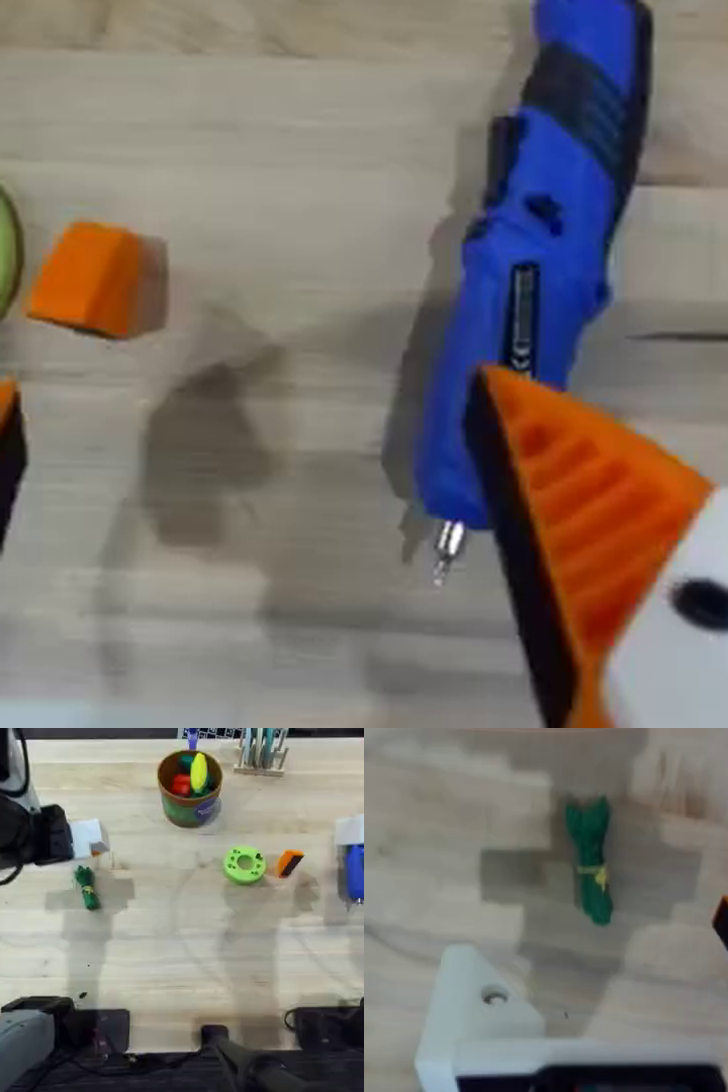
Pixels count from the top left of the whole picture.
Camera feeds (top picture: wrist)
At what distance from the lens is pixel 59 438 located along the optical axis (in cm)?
37.7

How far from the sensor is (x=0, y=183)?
1.238 feet

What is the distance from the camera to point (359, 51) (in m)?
0.391

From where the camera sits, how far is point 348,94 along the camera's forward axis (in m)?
0.390

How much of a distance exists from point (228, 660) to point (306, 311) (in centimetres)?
14.2

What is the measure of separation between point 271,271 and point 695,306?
6.50 inches

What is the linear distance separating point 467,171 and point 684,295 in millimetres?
97

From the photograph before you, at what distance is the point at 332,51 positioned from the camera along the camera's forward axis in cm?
39.0

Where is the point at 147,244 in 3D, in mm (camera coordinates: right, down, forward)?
(-87, -48, 382)

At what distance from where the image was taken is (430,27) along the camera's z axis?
39.4 cm

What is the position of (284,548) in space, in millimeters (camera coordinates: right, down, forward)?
(-32, 73, 383)

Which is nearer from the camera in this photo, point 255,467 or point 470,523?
point 470,523

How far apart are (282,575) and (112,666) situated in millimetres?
76

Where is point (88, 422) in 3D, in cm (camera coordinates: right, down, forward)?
(-11.0, 2.4, 37.8)

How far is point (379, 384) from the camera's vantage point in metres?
0.388

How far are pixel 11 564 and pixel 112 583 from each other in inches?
1.62

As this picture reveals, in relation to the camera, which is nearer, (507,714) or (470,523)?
(470,523)

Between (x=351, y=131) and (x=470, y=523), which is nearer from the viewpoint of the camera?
(x=470, y=523)

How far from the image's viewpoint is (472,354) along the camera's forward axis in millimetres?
351

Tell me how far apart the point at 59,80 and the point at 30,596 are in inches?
8.25

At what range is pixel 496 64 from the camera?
39.5 cm
